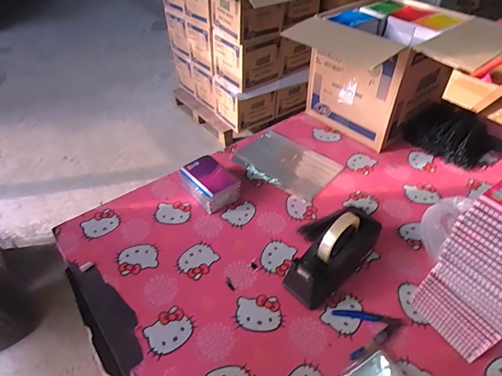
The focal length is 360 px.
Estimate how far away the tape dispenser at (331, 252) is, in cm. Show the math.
Edges: (361, 209), (293, 296)
True span ~ 21.2 cm
Span in pixels = sqrt((361 - 293)**2 + (296 - 209)**2) = 110 px
Depth = focal length * true span / span in pixels = 360 * 21.2 / 110 = 69.4 cm
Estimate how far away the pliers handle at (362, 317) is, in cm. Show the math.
Edges: (332, 310), (401, 322)
True span ~ 12.9 cm
Span in pixels = sqrt((401 - 332)**2 + (322 - 310)**2) = 70 px
Depth = focal length * true span / span in pixels = 360 * 12.9 / 70 = 66.3 cm
